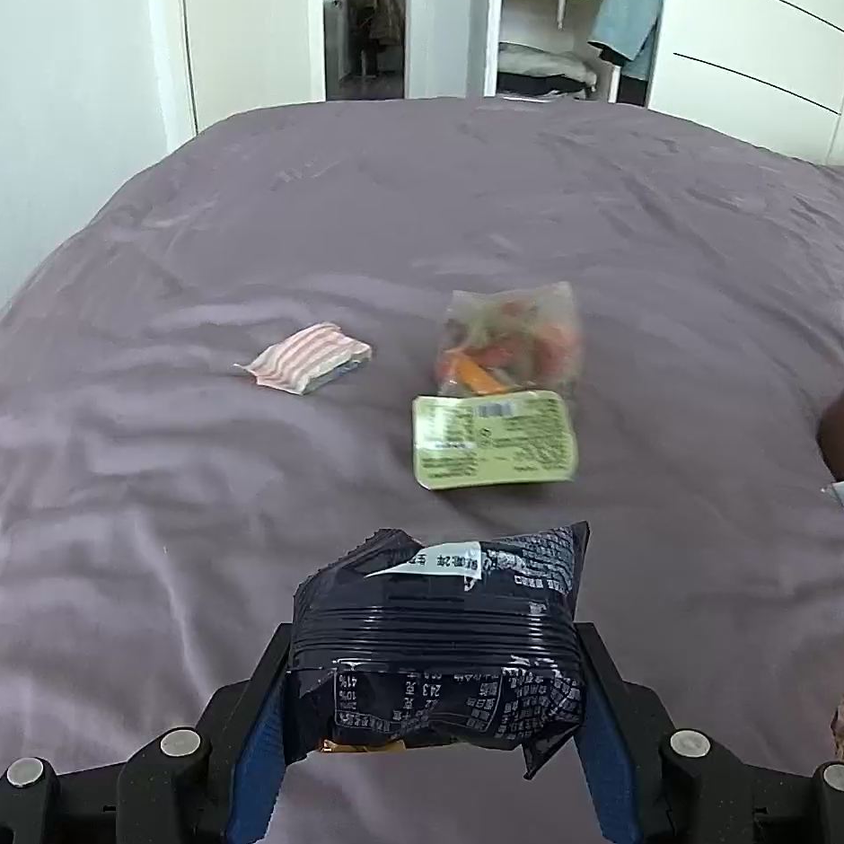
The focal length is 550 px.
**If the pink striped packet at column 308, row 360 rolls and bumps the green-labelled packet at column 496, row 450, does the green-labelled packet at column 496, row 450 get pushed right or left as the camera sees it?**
Right.

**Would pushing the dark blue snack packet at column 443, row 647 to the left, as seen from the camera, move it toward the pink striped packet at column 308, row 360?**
Yes.

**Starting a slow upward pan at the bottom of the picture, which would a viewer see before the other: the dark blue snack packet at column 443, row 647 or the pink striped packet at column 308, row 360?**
The dark blue snack packet.

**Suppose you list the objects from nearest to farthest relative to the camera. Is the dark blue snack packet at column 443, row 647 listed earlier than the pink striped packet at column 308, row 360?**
Yes.

